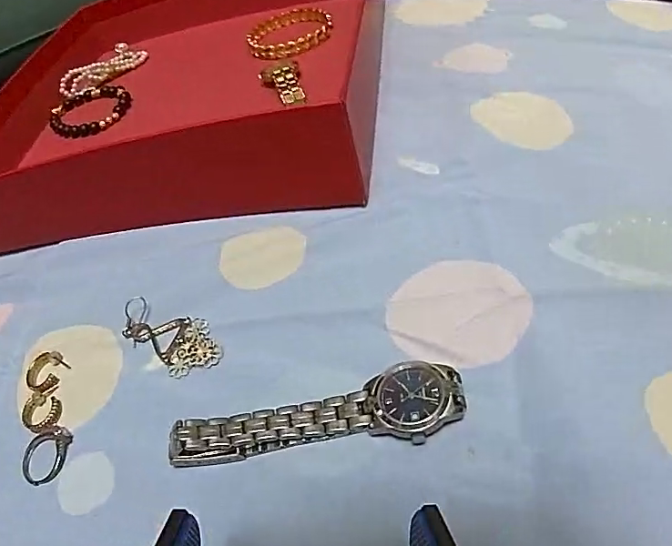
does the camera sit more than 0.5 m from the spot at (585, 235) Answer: no
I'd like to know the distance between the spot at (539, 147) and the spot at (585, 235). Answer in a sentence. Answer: distance from the spot at (539, 147) to the spot at (585, 235) is roughly 0.054 m
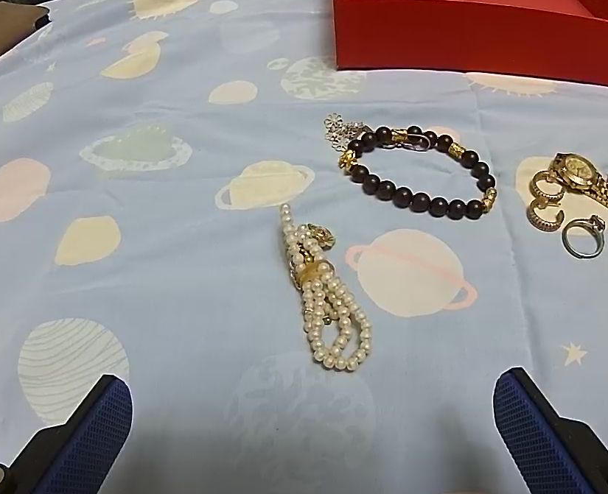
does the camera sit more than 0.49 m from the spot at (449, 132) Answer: no
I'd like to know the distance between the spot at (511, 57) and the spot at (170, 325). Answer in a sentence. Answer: distance from the spot at (511, 57) to the spot at (170, 325) is roughly 0.244 m
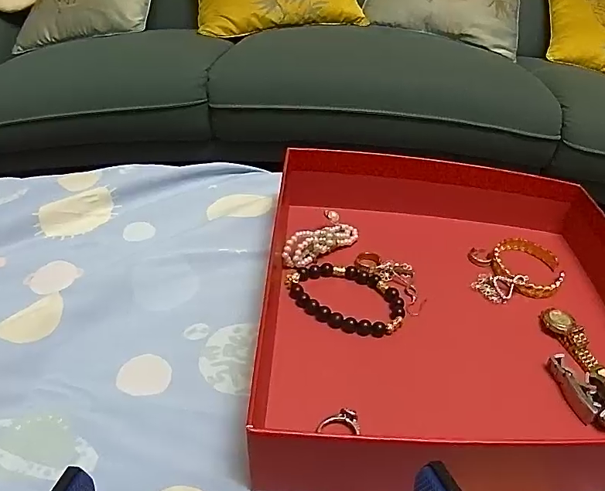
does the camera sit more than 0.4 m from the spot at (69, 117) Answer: yes
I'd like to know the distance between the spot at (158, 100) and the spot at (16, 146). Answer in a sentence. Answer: distance from the spot at (158, 100) to the spot at (16, 146) is roughly 0.361 m
